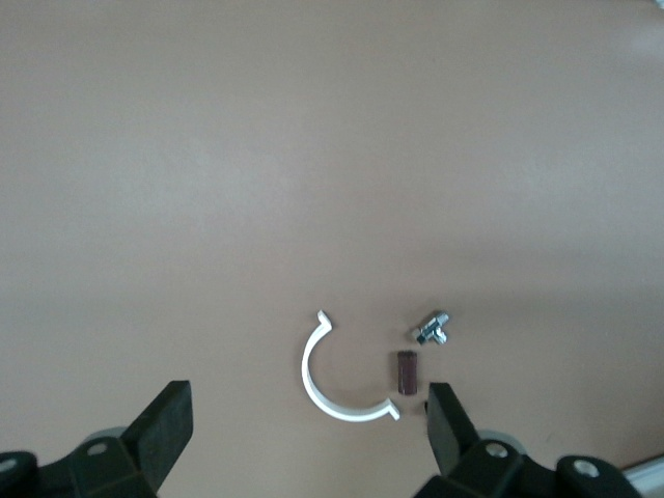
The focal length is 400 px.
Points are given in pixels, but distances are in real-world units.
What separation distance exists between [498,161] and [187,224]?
1.556ft

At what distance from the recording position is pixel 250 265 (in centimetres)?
61.3

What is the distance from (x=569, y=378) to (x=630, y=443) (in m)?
0.15

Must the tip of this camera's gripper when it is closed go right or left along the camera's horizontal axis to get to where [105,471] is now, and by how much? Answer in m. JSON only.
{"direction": "left", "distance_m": 0.047}

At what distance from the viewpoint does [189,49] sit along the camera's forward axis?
584 mm

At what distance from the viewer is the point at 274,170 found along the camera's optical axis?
1.963 feet

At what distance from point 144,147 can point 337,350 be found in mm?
423

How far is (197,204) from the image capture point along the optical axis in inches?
23.85

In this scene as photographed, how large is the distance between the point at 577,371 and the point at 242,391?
52.3 cm

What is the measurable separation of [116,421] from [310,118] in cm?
56.8

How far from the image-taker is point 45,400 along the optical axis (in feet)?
2.10

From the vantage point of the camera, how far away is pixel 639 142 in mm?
583

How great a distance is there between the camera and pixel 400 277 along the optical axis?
2.000ft

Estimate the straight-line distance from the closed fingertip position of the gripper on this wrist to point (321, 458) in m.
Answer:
0.55

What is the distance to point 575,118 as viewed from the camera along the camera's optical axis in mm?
582

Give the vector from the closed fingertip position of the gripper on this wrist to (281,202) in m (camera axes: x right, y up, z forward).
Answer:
(-0.070, 0.138, 0.439)

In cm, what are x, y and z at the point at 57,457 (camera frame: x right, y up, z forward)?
(-45.2, -33.2, 64.9)

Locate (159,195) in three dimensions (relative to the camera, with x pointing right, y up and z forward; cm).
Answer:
(-26.6, 8.8, 60.5)

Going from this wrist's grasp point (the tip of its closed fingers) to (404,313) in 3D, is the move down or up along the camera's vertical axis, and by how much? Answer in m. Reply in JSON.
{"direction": "down", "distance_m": 0.030}

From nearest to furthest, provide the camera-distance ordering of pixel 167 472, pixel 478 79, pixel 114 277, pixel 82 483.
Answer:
pixel 82 483, pixel 167 472, pixel 478 79, pixel 114 277

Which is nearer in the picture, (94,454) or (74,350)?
(94,454)

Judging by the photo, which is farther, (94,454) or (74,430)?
(74,430)

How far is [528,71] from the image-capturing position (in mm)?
577

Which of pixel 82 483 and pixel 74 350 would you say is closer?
pixel 82 483

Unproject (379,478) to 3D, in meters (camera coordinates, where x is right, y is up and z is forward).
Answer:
(0.071, -0.362, 0.642)

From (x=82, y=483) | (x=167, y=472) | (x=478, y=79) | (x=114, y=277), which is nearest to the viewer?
(x=82, y=483)

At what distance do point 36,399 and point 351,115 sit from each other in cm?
66.9
